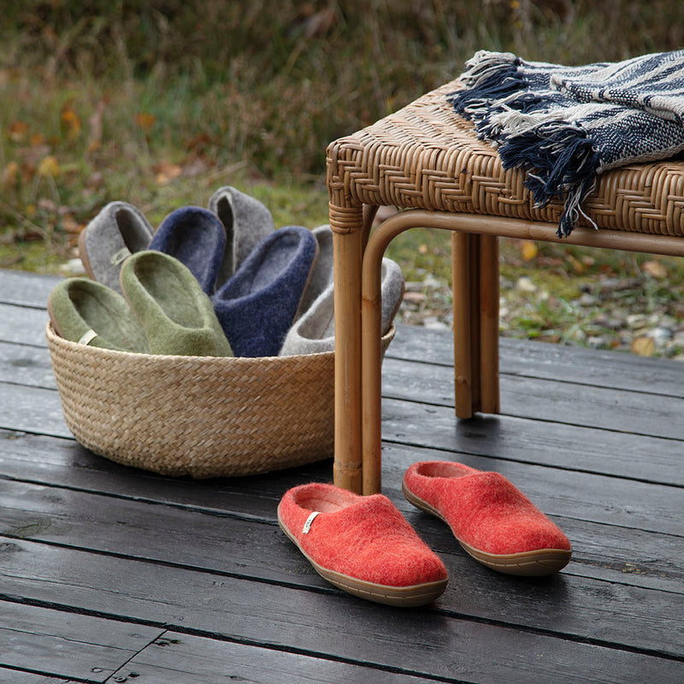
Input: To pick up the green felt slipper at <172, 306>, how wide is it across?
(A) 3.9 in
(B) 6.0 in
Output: (A)
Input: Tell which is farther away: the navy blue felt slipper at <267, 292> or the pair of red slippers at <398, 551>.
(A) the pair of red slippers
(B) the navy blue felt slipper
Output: (B)
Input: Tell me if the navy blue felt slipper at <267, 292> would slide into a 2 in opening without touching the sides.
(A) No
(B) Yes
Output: (A)
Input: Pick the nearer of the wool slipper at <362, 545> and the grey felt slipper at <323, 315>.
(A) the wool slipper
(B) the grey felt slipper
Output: (A)
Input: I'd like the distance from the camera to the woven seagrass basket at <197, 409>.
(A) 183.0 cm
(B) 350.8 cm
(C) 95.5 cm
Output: (A)
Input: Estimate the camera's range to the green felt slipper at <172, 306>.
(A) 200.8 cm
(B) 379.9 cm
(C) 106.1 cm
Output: (A)
